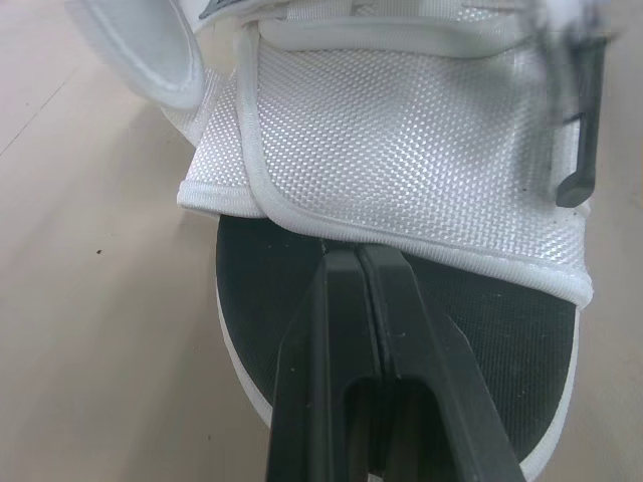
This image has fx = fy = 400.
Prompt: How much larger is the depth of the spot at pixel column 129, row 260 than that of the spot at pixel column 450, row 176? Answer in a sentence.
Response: The difference in camera distance, the spot at pixel column 129, row 260 minus the spot at pixel column 450, row 176, is 59 millimetres.

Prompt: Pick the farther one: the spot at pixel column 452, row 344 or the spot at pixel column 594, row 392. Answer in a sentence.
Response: Out of the spot at pixel column 452, row 344 and the spot at pixel column 594, row 392, the one further from the camera is the spot at pixel column 594, row 392.

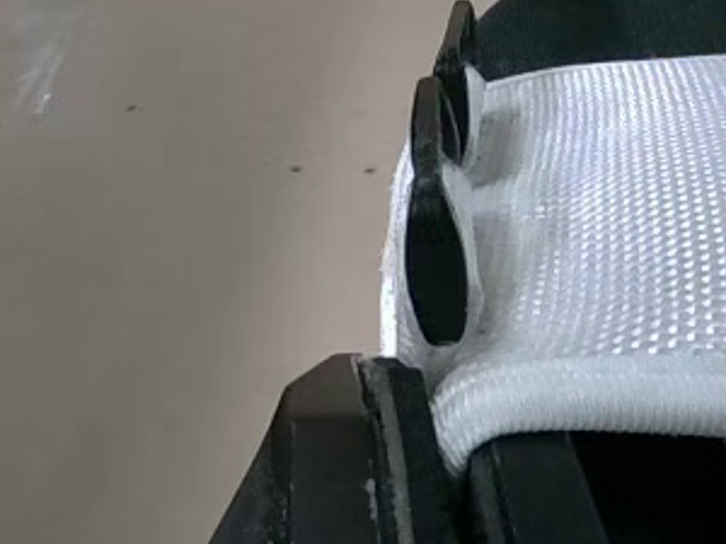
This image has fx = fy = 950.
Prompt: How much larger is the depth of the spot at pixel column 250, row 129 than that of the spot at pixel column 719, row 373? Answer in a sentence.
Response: The difference in camera distance, the spot at pixel column 250, row 129 minus the spot at pixel column 719, row 373, is 130 millimetres.

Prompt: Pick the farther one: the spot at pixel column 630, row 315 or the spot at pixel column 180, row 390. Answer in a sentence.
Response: Out of the spot at pixel column 630, row 315 and the spot at pixel column 180, row 390, the one further from the camera is the spot at pixel column 180, row 390.

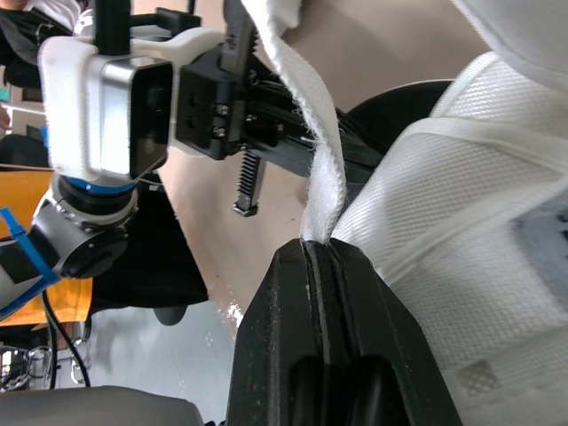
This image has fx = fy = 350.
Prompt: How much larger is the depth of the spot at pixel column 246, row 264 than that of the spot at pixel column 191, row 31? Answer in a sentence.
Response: The difference in camera distance, the spot at pixel column 246, row 264 minus the spot at pixel column 191, row 31, is 116 millimetres.

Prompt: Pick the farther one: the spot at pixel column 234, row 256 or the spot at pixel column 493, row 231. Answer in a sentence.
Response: Out of the spot at pixel column 234, row 256 and the spot at pixel column 493, row 231, the one further from the camera is the spot at pixel column 234, row 256.

